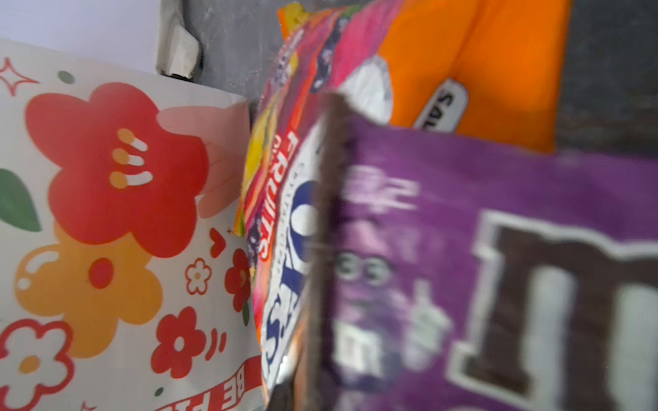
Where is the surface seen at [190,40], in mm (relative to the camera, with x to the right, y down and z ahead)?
(-153, -171, 362)

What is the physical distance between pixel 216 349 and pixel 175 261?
58 millimetres

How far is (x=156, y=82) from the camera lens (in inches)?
7.37

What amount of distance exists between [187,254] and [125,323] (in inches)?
1.77

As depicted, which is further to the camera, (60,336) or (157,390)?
(157,390)

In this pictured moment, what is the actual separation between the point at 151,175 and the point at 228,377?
0.404 ft

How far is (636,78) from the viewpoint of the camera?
8.2cm

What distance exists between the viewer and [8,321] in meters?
0.119

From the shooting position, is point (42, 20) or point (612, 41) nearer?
point (612, 41)

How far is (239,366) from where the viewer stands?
8.34 inches

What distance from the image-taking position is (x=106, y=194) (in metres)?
0.155

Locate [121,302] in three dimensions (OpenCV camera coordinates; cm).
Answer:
(-10.0, 4.3, 15.3)

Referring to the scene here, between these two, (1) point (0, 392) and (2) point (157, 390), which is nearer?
(1) point (0, 392)

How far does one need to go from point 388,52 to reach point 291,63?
62mm

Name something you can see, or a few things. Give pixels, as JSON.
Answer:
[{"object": "purple pack", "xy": [537, 293]}]

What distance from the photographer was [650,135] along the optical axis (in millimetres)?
80

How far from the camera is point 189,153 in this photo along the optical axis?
19.3 cm

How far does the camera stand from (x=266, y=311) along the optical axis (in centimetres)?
11.8
